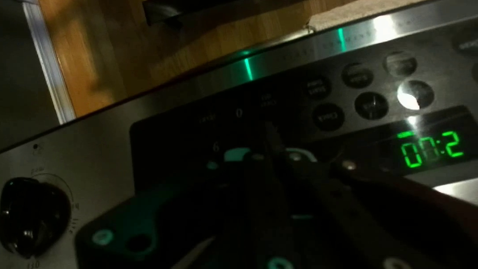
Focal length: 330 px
1. how wide the green display at [423, 150] is (cm)? Tell me briefly.
Close to 1.4 centimetres.
2. Let me know the depth of the grey strip at [35, 19]. Answer in cm. Answer in a sentence.
It's roughly 108.7 centimetres from the lens.
